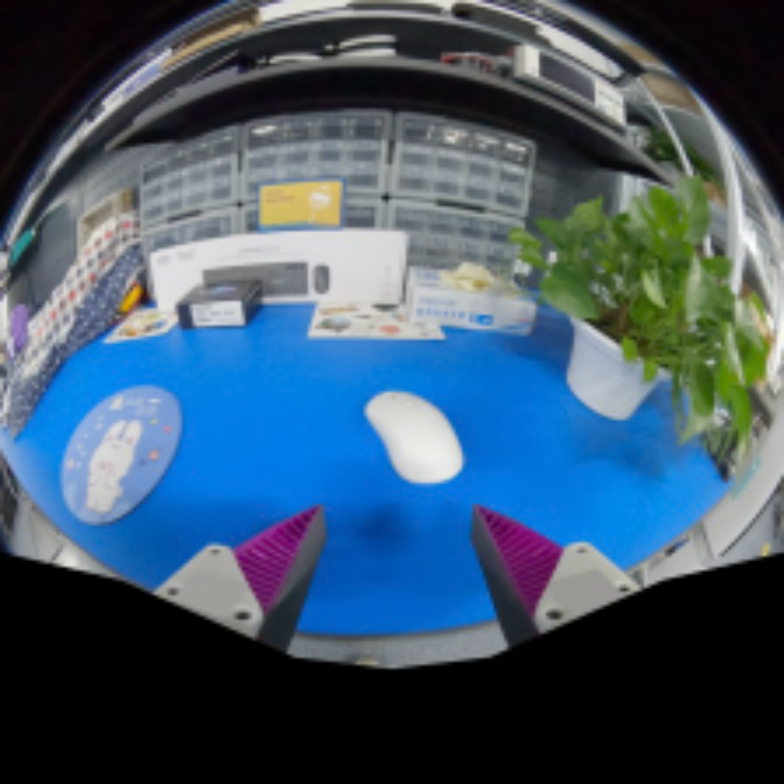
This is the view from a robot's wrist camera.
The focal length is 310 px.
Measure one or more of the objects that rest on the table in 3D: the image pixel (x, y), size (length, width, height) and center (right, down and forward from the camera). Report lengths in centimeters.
1. white computer mouse: [418, 439], [10.3, 5.7, 3.1], [1.9, 4.0, 28.1] cm

